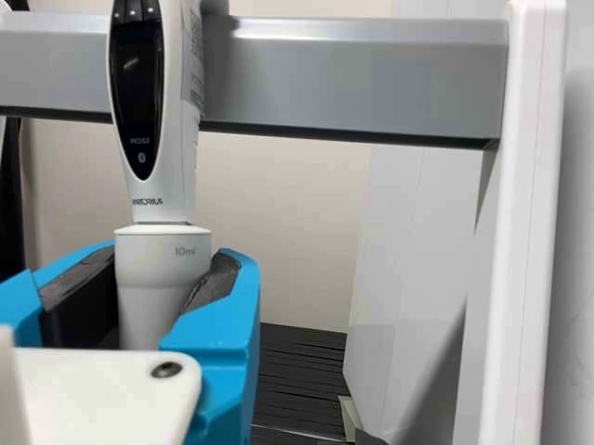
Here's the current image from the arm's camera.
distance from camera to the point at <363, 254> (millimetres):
473
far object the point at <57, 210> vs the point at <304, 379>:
point at <57, 210>
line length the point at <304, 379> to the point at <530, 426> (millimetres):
448
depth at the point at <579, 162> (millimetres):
175
